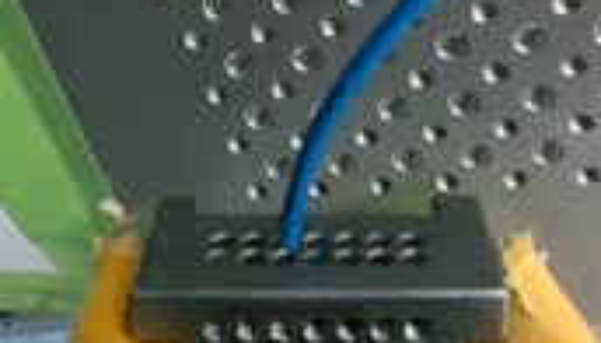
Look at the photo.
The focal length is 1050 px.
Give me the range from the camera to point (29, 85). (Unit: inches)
12.7 in
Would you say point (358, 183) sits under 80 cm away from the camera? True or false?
true
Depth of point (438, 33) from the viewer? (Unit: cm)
27.8 cm
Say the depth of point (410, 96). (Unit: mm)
296 mm
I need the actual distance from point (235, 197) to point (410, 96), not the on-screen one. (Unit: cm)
7.4 cm
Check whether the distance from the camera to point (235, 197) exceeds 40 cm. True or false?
false
